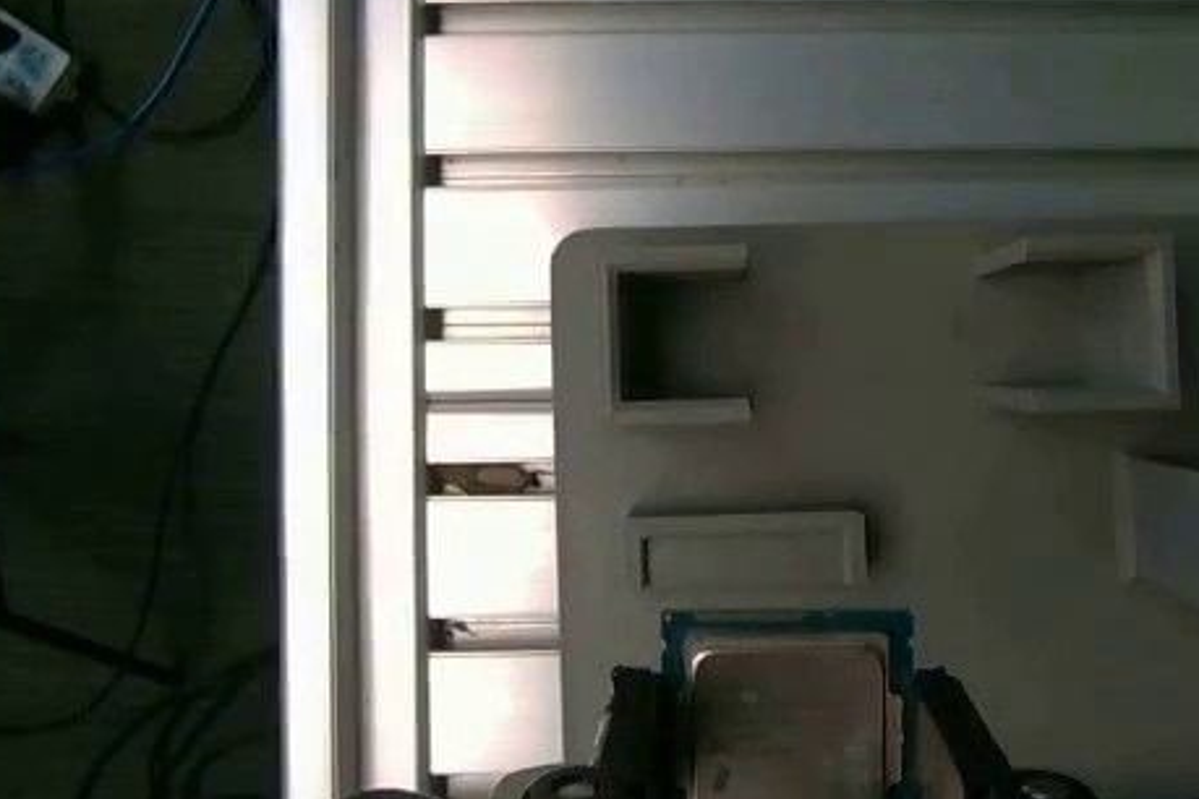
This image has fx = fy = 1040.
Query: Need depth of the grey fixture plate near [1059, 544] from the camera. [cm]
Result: 26.1
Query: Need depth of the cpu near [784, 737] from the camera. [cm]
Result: 15.2
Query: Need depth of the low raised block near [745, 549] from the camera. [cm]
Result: 25.1
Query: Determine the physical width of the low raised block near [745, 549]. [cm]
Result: 1.9
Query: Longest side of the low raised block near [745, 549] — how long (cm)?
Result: 5.6
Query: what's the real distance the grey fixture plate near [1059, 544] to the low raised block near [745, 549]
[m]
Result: 0.080
